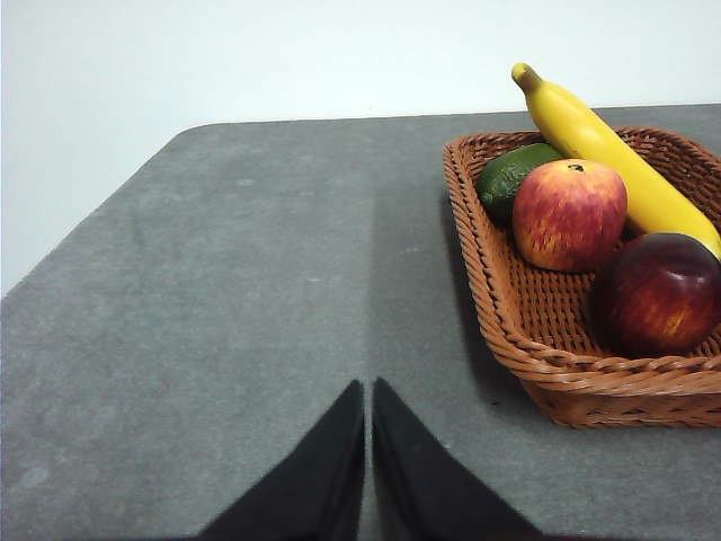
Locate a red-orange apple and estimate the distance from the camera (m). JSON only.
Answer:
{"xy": [568, 214], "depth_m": 0.312}

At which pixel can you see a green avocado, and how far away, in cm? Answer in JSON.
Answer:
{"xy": [513, 174], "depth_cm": 37.6}

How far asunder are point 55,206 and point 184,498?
0.714 m

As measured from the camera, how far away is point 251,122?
72.0 cm

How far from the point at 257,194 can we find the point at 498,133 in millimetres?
234

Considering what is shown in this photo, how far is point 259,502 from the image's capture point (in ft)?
0.244

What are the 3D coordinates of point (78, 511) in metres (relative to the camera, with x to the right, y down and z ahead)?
(-0.128, 0.106, 0.226)

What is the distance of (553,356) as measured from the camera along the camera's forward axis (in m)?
0.208

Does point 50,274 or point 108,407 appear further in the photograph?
point 50,274

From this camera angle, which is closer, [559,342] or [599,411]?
[599,411]

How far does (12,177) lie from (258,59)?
0.419 metres

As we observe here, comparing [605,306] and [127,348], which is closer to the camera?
[605,306]

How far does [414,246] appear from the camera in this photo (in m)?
0.408

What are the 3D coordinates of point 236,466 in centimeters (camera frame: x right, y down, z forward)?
(-6.3, 9.2, 24.2)

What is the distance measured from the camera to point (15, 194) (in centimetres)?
77.5

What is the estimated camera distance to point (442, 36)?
25.48 inches

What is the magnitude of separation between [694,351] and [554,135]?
0.194 metres

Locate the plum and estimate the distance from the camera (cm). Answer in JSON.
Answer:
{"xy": [657, 294], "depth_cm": 24.5}

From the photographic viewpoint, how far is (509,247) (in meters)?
0.374

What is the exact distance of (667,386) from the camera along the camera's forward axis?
198mm

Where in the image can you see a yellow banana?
(608, 157)
